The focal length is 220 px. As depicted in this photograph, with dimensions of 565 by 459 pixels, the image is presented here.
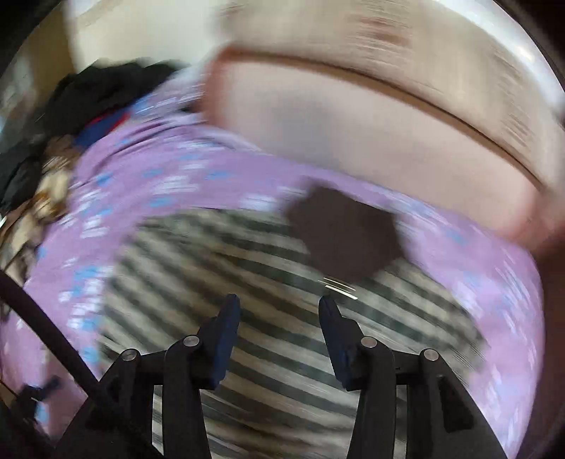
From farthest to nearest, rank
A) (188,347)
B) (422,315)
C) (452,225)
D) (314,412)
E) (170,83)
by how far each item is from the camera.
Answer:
(170,83)
(452,225)
(422,315)
(314,412)
(188,347)

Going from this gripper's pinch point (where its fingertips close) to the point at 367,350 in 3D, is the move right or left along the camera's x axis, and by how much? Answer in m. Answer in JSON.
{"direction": "right", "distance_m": 0.031}

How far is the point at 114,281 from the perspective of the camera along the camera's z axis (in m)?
0.186

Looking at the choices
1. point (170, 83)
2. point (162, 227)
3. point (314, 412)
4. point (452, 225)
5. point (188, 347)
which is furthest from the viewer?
point (170, 83)

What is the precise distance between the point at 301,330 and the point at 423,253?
7.86 inches

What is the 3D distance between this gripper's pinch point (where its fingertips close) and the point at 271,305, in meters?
0.078

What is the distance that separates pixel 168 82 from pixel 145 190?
13.93 inches

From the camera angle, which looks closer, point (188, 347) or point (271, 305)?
point (188, 347)

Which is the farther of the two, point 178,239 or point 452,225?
point 452,225

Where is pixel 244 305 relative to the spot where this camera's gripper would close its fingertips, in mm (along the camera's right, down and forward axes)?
(-34, 24, 72)

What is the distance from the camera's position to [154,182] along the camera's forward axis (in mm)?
302

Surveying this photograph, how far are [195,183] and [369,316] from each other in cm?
29.3

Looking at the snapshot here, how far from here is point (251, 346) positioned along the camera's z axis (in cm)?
18.6

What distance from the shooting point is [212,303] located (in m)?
0.193

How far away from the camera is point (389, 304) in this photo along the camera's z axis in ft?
0.656

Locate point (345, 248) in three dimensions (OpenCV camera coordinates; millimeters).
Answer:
(72, 6, 229)

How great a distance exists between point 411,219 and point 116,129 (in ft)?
1.909

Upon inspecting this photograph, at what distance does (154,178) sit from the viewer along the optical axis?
1.003 ft

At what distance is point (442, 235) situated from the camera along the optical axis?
10.65 inches

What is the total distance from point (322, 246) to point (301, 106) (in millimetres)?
216

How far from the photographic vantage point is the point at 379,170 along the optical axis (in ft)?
1.012

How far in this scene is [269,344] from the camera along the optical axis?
18.8cm

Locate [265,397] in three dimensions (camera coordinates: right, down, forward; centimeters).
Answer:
(-1.3, 14.2, 16.3)

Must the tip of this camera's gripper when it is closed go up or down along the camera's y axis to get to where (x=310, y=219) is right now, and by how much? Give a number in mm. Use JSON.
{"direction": "up", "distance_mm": 63}

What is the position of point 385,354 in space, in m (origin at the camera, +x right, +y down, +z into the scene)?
(0.038, 0.040, 0.063)

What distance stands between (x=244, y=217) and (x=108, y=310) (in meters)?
0.191
